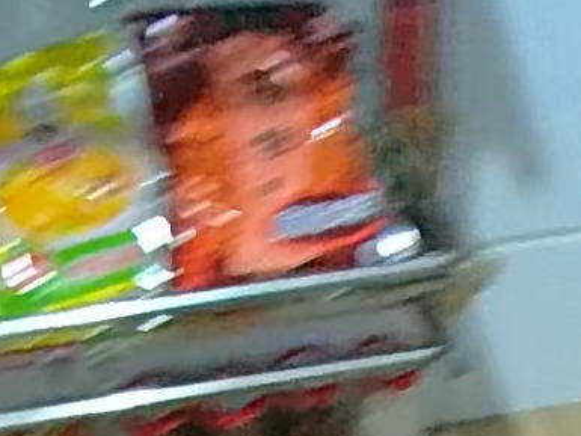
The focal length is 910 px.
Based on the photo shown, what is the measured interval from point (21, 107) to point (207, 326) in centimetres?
22.2

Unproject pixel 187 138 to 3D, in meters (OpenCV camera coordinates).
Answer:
(-0.065, -0.050, 0.576)

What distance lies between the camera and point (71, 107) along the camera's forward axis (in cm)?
57.4

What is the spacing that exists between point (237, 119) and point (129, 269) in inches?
4.57

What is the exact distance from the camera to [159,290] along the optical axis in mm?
561

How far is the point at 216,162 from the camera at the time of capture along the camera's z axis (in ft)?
1.893

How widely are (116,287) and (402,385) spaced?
0.879 feet

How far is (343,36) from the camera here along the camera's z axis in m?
0.592

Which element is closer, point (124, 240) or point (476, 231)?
point (124, 240)

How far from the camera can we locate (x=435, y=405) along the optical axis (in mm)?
731

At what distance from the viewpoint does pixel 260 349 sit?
2.354ft

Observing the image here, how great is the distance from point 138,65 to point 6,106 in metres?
0.088

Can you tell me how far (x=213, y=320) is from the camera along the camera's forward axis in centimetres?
69.5

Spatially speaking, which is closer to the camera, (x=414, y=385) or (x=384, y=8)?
(x=384, y=8)

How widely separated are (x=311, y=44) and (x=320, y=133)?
64 millimetres

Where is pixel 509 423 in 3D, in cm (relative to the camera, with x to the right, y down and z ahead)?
(19.1, 17.9, 78.8)

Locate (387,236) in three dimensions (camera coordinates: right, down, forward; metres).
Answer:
(0.061, 0.012, 0.578)

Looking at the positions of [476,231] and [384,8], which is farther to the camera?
[476,231]

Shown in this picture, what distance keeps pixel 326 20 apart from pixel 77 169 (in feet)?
0.611

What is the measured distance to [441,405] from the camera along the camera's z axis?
0.731 metres

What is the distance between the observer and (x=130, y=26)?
57.2 centimetres
